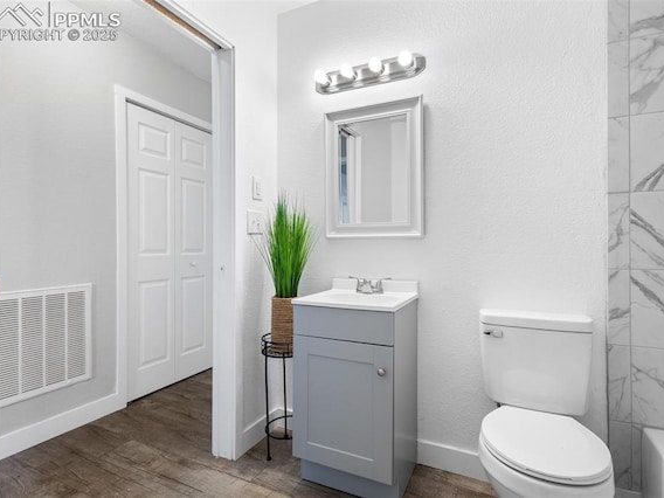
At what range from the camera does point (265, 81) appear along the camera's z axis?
2.05 meters

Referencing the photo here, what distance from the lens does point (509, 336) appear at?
4.70 ft

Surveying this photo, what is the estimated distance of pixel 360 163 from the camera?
1917 millimetres

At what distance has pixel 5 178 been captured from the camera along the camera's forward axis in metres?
1.84

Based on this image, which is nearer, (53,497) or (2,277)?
(53,497)

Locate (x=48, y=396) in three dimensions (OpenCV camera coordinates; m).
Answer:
(-1.53, 0.80, 2.01)

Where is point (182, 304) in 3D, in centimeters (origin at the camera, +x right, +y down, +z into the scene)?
(-116, 43, 285)

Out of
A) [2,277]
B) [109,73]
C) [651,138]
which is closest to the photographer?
[651,138]

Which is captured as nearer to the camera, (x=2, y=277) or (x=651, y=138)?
(x=651, y=138)

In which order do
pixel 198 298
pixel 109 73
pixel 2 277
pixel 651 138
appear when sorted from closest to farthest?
pixel 651 138
pixel 2 277
pixel 109 73
pixel 198 298

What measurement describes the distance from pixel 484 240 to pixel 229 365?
1377mm

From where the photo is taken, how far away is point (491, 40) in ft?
5.26

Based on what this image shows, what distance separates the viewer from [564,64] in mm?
1471

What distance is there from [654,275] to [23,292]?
289 centimetres

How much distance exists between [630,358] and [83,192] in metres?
2.88

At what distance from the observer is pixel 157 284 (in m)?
2.65

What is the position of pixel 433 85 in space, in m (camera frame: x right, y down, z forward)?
(0.50, -0.80, 1.72)

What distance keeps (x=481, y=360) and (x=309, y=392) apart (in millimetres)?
782

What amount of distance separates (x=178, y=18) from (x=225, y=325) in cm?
141

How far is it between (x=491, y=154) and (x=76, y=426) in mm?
2674

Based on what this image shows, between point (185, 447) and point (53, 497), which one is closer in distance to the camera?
point (53, 497)

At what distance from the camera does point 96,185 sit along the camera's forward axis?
225 cm

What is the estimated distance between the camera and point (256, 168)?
1967 millimetres
